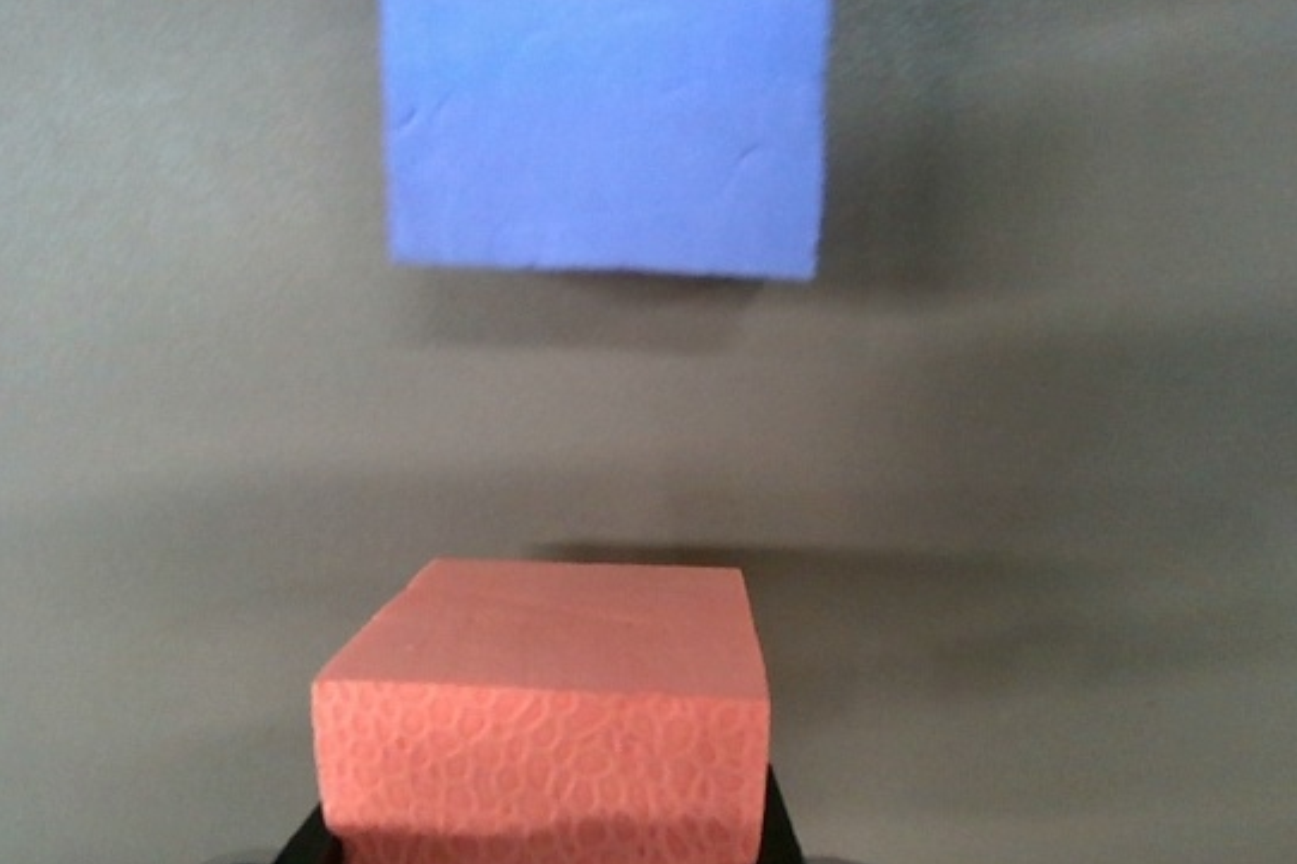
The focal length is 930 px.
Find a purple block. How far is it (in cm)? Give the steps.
Position in the image: (609, 77)
Edges: (384, 89), (824, 89)
Apparent size = 824 - 384 = 440 px
Physical size ≈ 6.7 cm
Distance = focal length · physical size / apparent size = 930 · 6.7 / 440 = 14.2 cm
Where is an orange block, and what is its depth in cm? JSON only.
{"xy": [542, 714], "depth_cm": 11.4}
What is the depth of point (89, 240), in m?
0.191
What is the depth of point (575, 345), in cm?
18.9
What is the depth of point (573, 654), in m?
0.125
